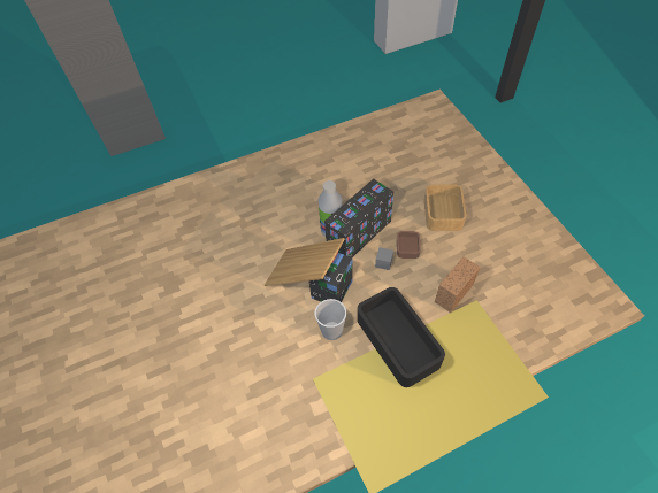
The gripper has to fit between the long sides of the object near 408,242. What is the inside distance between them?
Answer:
5 centimetres
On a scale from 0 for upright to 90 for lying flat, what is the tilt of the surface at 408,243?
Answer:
89 deg
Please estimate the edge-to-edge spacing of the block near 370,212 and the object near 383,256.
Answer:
4 centimetres
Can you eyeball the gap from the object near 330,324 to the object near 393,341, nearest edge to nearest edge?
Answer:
3 centimetres
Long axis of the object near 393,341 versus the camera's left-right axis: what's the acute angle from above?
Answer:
60 deg
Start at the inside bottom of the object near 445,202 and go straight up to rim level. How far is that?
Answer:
4 centimetres
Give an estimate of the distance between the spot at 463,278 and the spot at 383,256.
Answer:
20 centimetres
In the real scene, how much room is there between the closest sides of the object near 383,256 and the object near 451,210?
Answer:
13 centimetres
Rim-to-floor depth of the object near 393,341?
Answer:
5 centimetres
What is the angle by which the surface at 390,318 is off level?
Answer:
0 deg
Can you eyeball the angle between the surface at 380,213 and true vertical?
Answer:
1 deg
